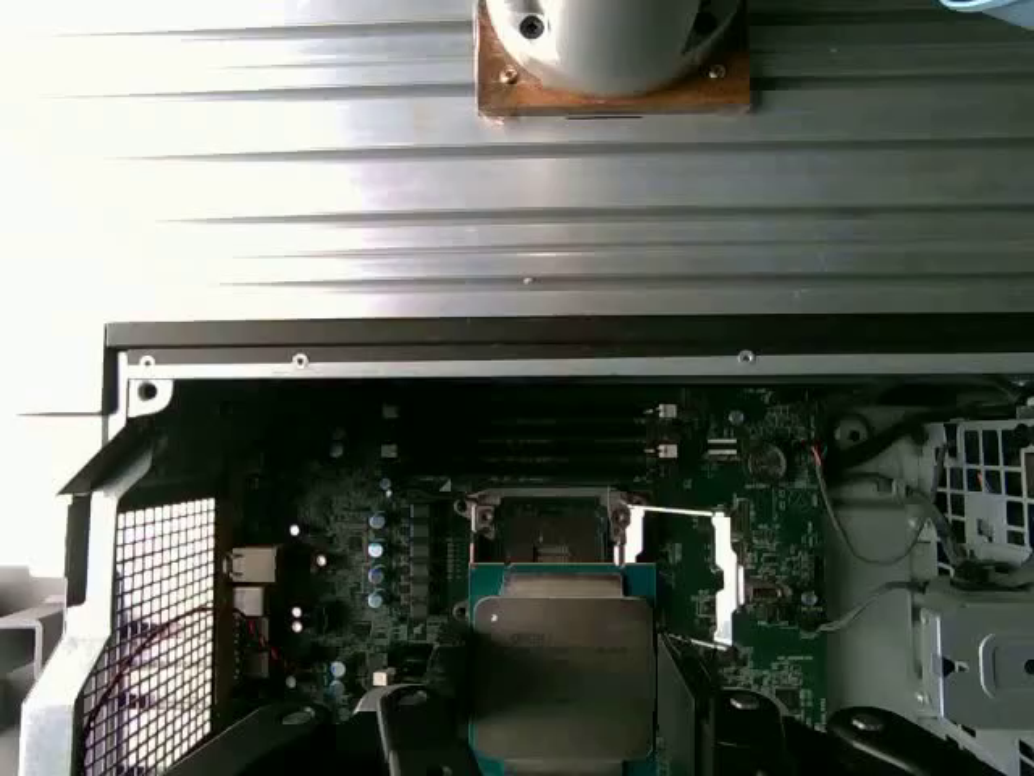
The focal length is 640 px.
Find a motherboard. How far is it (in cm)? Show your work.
Position in the image: (417, 485)
Edge pixels: (278, 550), (822, 555)
Span in the image = √((822 − 278)² + (555 − 550)²) = 544 px
True span ≈ 28.4 cm
Distance = focal length × true span ÷ span in the image = 640 × 28.4 ÷ 544 = 33.4 cm
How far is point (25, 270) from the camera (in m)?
0.38
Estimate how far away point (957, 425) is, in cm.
31.9
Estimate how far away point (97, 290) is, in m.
0.38
